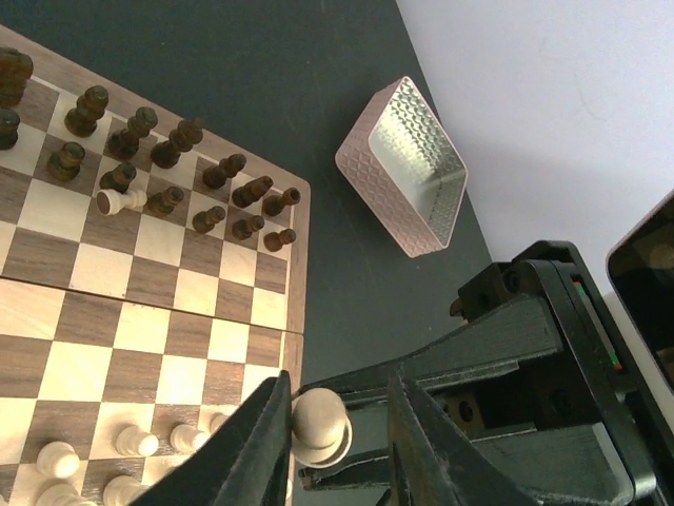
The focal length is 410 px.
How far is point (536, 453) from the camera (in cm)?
10.5
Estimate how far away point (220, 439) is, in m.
0.062
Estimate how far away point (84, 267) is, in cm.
23.8
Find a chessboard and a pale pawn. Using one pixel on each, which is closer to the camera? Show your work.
Chessboard: at (141, 320), depth ~ 25.4 cm
Pale pawn: at (134, 442), depth ~ 22.1 cm
Depths: 22.1 < 25.4
Closer: pale pawn
